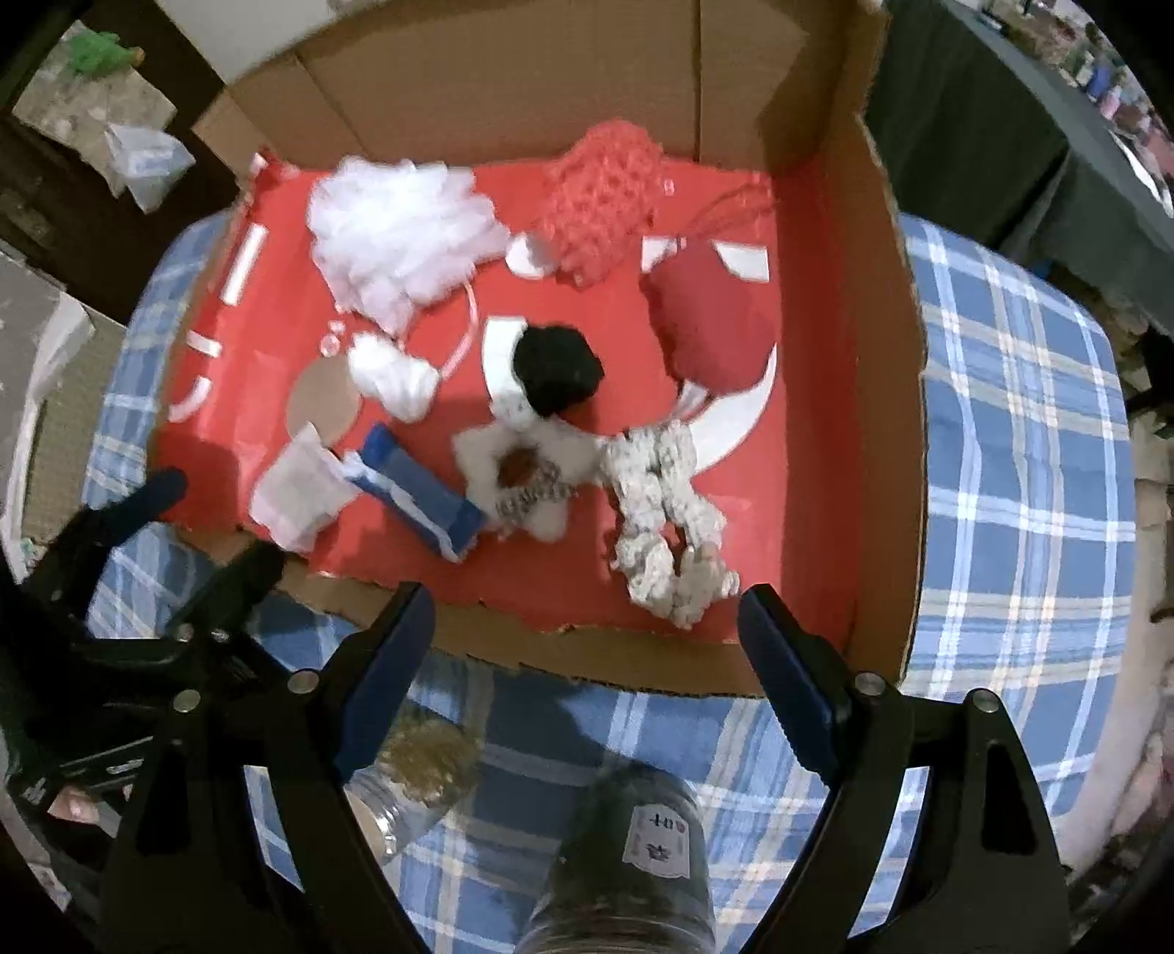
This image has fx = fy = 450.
**Imagine wiping the image blank with a sideways stroke beginning at the left border. Does the white tissue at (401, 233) vanish ahead of the centre point?**
Yes.

**Claim one says the black pom is the smaller object; claim two says the white tissue is the smaller object. Which is wrong, claim one or claim two?**
Claim two.

**Is the white tissue most distant from the left or right edge of the photo?**
Right.

